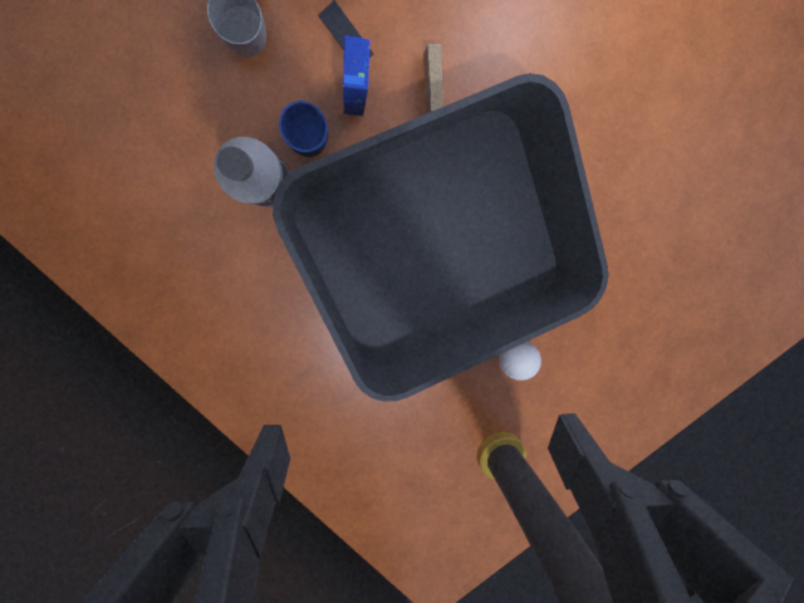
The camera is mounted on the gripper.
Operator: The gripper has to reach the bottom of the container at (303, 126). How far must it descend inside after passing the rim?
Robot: 4.1 cm
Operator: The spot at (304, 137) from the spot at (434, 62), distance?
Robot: 20.0 cm
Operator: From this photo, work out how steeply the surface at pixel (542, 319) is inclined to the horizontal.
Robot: 89°
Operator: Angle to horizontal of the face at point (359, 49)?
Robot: 0°
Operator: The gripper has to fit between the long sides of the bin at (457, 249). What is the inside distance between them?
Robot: 29.6 cm
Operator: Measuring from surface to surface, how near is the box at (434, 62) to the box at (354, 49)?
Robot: 8.4 cm
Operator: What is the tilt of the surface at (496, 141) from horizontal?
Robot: 0°
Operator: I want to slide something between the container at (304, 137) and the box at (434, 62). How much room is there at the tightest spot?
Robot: 14.2 cm
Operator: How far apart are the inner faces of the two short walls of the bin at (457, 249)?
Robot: 35.7 cm
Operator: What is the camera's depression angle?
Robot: 74°
